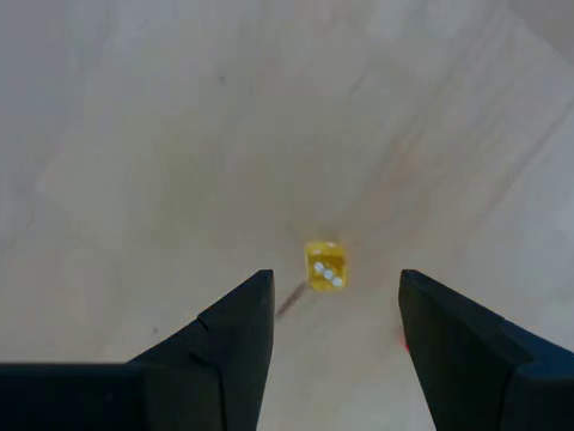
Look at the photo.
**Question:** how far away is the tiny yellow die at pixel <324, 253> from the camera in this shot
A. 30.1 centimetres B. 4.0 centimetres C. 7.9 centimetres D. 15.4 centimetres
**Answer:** D

